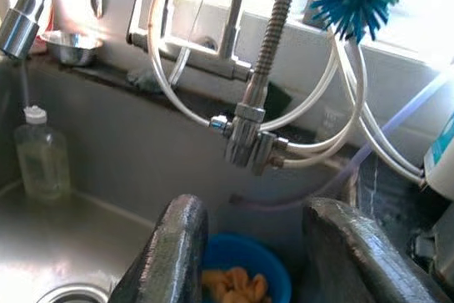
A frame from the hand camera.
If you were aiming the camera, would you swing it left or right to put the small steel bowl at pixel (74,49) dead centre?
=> left
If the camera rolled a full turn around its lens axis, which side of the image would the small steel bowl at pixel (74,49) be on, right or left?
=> left
